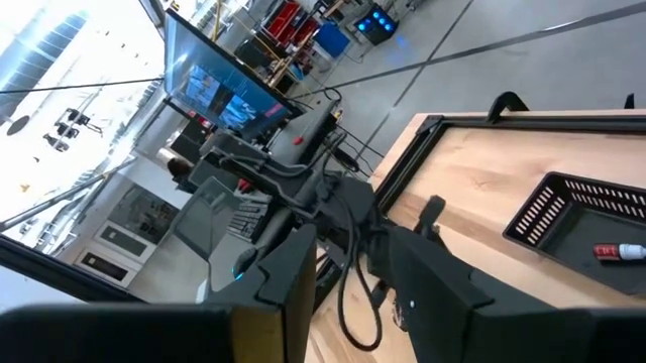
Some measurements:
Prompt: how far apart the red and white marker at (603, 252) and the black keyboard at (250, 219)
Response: ~108.2 cm.

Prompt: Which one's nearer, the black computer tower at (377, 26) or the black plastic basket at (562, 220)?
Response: The black plastic basket.

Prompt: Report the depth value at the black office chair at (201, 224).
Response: ~186.3 cm.

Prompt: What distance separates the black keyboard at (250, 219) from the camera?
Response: ~127.2 cm.

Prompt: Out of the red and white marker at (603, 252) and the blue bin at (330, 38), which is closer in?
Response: The red and white marker.

